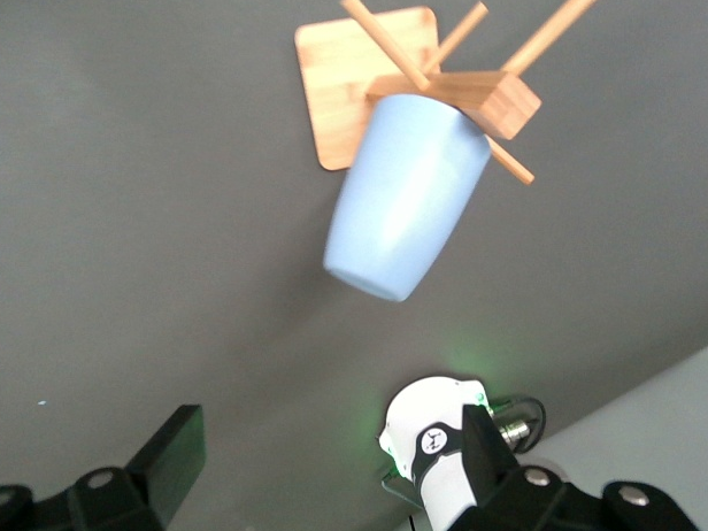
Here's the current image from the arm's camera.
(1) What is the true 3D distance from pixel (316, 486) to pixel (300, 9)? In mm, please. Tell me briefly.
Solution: Around 704 millimeters.
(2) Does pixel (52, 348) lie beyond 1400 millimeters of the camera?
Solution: Nope
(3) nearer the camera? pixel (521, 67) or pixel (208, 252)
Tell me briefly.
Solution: Pretty sure it's pixel (521, 67).
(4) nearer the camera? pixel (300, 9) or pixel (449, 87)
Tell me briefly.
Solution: Pretty sure it's pixel (449, 87).
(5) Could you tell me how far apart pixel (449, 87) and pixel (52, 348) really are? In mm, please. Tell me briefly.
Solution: roughly 601 millimeters
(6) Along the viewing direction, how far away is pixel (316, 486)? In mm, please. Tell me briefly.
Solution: It's about 744 millimeters away.
